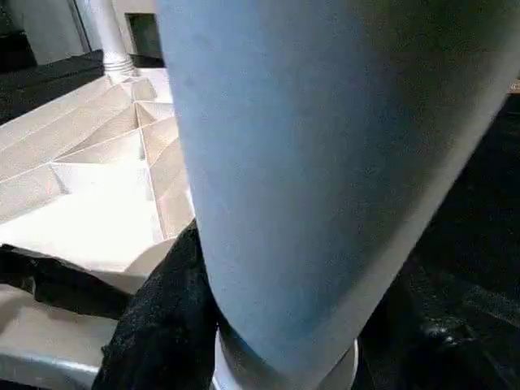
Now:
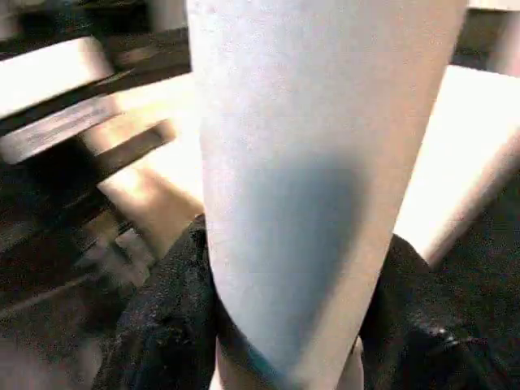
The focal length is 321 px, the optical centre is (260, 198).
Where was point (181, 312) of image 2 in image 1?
on the gripper
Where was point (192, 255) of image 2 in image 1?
on the gripper
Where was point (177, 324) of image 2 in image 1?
on the gripper
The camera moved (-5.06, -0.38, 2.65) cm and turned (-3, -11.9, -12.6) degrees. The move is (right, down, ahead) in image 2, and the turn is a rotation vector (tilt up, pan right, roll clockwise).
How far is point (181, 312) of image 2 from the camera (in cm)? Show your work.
Match in image 1: it moves with the camera, so can't triangulate
Depth ≈ 6.2 cm
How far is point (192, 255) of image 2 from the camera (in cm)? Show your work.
Match in image 1: it moves with the camera, so can't triangulate
Depth ≈ 7.6 cm
